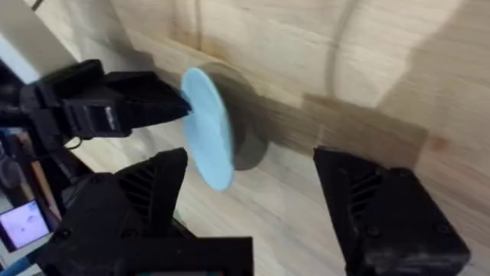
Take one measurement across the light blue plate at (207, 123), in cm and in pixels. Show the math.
Physical size: about 11.5 cm
Opposite edges: (192, 68), (223, 189)
Apparent size = sqrt((223 - 192)^2 + (189 - 68)^2) = 125 px
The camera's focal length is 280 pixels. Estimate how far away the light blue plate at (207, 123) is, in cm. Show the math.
Depth = focal length * physical size / apparent size = 280 * 11.5 / 125 = 25.8 cm
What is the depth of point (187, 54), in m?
0.269
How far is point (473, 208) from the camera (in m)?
0.170
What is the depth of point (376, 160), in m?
0.196
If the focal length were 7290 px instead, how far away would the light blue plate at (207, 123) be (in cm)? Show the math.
Depth = focal length * physical size / apparent size = 7290 * 11.5 / 125 = 670.7 cm
